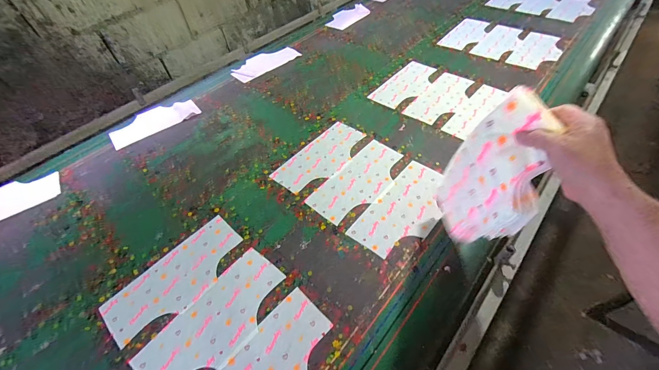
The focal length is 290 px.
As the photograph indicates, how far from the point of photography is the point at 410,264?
650 mm

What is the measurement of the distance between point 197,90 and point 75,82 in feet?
1.625

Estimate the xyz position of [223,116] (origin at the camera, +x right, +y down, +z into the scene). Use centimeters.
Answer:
(-37.2, -24.0, 102.5)

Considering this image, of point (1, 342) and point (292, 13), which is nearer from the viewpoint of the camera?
point (1, 342)

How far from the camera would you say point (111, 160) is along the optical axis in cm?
92.4

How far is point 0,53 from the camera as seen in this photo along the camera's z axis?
1.071 meters

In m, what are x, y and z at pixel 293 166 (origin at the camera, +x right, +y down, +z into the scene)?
(-0.105, -0.053, 0.855)

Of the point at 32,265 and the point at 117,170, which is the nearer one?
the point at 32,265

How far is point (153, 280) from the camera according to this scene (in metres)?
0.656

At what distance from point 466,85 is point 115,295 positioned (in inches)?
47.36

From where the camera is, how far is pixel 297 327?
0.580 m

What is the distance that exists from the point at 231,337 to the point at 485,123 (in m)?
0.604

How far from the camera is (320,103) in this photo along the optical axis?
1.034 meters

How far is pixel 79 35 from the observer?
1.214 meters

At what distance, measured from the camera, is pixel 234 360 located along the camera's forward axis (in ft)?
1.806

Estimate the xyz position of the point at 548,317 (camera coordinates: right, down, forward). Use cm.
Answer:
(98.6, 59.6, 132.8)

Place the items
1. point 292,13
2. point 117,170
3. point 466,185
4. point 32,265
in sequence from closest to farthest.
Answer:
point 466,185 → point 32,265 → point 117,170 → point 292,13

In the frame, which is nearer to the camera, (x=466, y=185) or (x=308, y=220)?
(x=466, y=185)

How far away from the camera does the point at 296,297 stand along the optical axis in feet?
2.027

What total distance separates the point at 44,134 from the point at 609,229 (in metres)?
1.845

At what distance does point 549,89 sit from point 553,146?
85.0 centimetres

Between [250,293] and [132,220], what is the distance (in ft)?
1.255

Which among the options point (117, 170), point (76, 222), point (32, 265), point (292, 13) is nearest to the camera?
point (32, 265)
